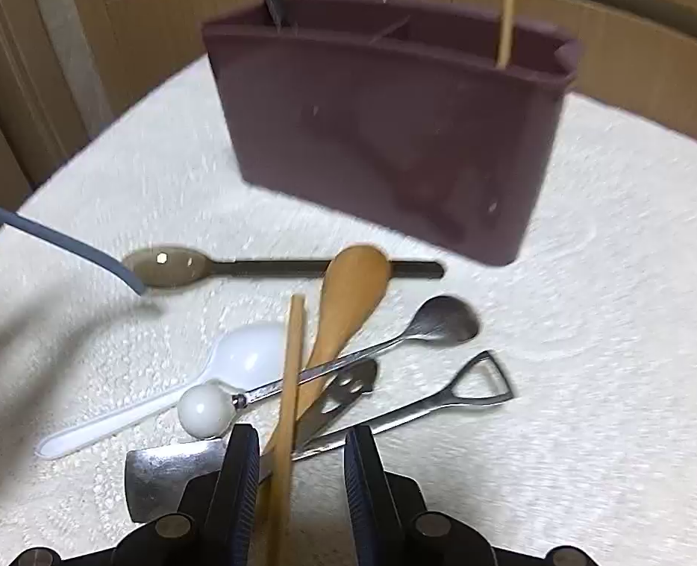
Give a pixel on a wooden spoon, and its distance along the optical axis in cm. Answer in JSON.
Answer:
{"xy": [347, 297], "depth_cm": 20.3}

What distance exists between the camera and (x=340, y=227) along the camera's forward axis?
0.248 metres

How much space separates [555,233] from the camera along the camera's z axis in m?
0.240

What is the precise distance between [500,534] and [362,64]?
19.1 cm

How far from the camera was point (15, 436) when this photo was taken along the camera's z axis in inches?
6.50

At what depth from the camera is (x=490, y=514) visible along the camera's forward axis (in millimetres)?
145

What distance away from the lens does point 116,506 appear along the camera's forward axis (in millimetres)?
147

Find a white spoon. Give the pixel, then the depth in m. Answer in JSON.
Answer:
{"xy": [227, 364], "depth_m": 0.192}

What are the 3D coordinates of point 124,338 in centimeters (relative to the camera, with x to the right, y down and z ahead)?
(-10.8, 2.6, 20.3)

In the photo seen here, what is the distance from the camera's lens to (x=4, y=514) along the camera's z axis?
0.138m

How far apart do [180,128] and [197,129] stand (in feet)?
0.054

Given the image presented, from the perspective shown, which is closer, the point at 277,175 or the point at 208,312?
the point at 208,312

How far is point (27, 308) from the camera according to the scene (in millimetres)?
219

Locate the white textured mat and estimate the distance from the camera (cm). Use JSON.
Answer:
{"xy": [638, 334], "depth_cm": 19.3}

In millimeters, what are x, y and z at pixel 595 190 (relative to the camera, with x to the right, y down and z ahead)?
(164, -63, 269)

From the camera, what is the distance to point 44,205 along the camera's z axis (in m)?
0.288

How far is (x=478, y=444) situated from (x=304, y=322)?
0.093m

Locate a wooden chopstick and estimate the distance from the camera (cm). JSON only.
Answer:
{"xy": [280, 468], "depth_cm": 15.7}

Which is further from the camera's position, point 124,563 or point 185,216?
point 185,216

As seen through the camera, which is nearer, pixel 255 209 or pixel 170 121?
pixel 255 209

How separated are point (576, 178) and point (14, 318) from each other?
14.29 inches

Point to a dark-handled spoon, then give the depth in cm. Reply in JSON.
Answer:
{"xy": [183, 267], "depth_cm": 22.1}
